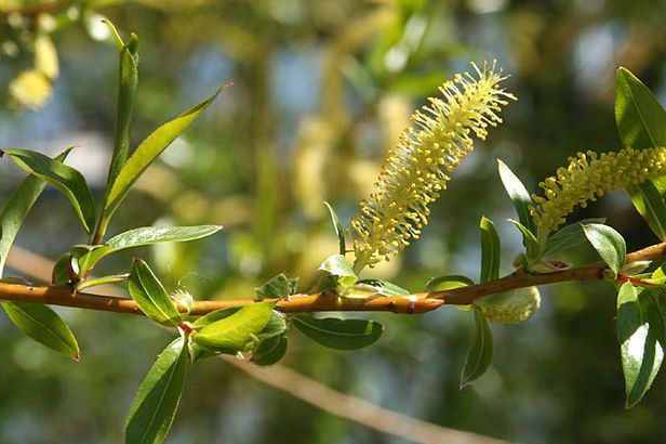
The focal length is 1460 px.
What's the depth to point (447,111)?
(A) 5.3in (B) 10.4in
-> (B)
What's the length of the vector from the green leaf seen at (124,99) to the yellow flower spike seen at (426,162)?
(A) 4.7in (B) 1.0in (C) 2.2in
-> (C)
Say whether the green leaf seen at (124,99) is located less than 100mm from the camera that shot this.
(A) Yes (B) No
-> (B)
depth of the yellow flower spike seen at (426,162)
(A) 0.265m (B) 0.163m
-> (A)
